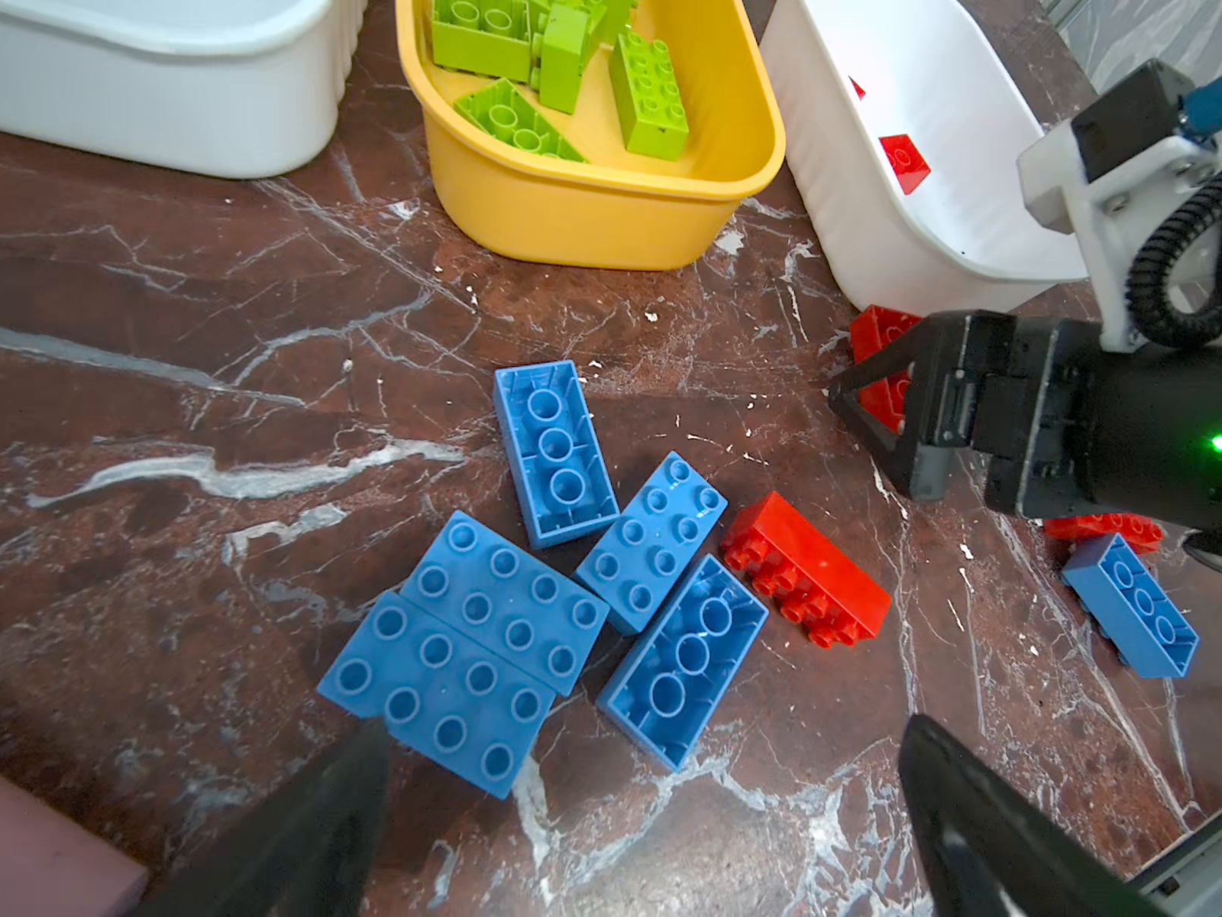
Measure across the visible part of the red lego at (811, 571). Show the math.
True size ≈ 3.6 cm
Edge pixels: (779, 606), (834, 546)
Size in the image = √((834 − 779)² + (606 − 546)²) = 81 px
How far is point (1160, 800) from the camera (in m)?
0.258
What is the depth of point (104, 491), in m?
0.165
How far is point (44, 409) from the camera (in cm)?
16.7
